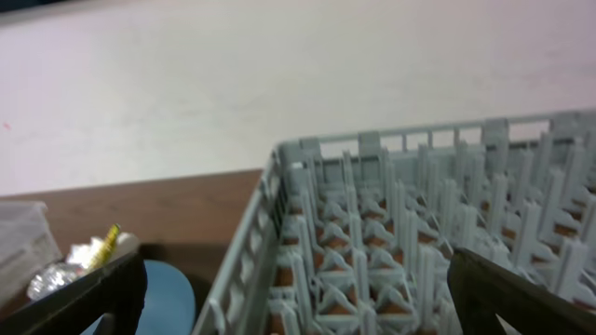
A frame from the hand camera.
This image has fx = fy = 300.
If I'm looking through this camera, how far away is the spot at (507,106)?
It's 56.2 cm away.
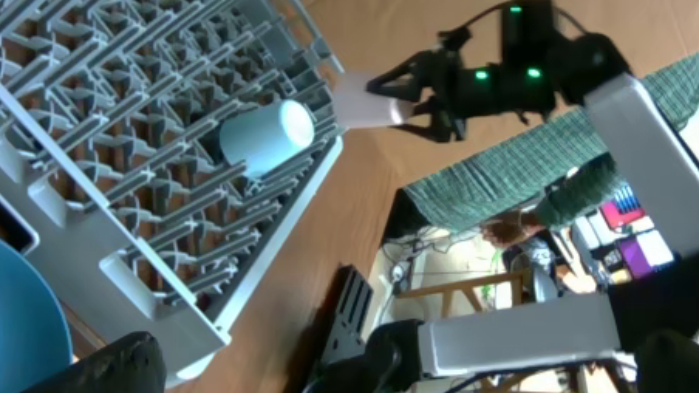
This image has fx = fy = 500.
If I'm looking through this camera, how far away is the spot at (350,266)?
It's 74.8 cm away.
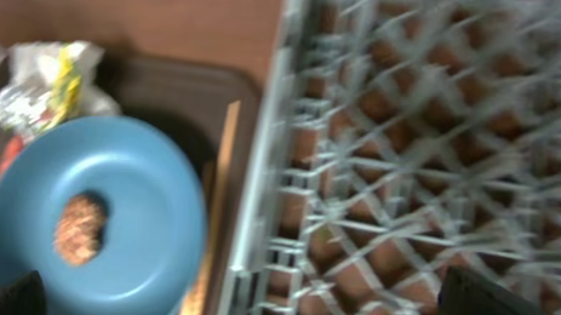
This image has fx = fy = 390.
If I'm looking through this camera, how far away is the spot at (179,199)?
It's 34.7 cm away.
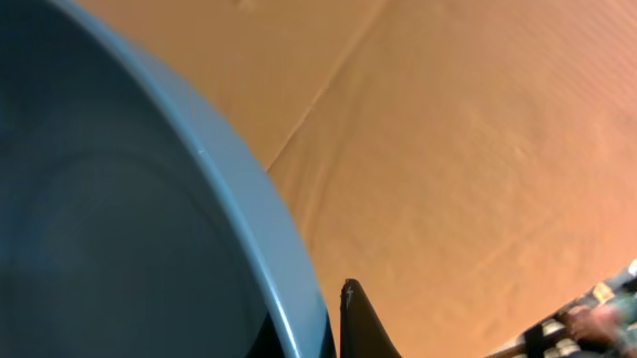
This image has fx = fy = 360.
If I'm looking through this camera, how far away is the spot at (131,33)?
It's 39.8 cm away.
